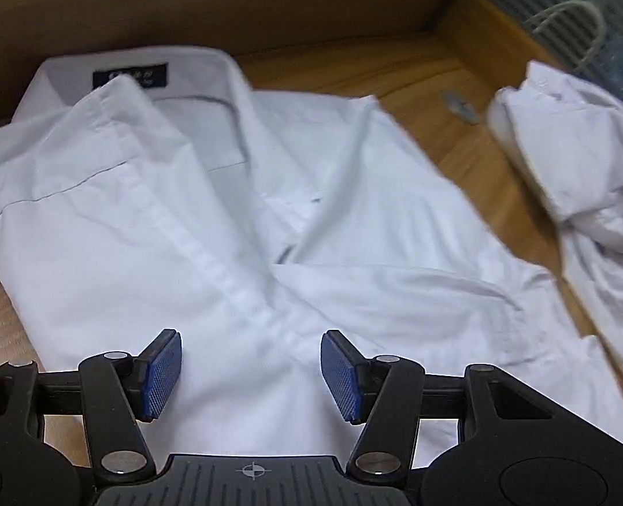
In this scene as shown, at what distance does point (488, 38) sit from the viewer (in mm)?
620

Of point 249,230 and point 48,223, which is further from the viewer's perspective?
point 249,230

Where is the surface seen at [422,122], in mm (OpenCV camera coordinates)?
(132, -150, 473)

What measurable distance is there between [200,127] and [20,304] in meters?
0.173

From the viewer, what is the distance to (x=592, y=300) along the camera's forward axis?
42.7 cm

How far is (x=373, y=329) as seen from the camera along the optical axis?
23.8cm

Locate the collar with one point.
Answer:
[137,80]

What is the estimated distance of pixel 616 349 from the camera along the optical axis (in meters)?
0.410

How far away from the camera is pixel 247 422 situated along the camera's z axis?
18.0 cm

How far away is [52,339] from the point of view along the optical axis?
0.511ft

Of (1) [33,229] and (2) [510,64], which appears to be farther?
(2) [510,64]

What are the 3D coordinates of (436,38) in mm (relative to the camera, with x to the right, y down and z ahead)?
(233, -374, 674)

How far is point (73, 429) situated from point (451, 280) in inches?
9.87

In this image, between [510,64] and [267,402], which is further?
[510,64]

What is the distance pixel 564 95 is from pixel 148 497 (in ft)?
2.313

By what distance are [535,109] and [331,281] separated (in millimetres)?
446

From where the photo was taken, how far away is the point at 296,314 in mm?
218

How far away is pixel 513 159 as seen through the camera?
52.4cm
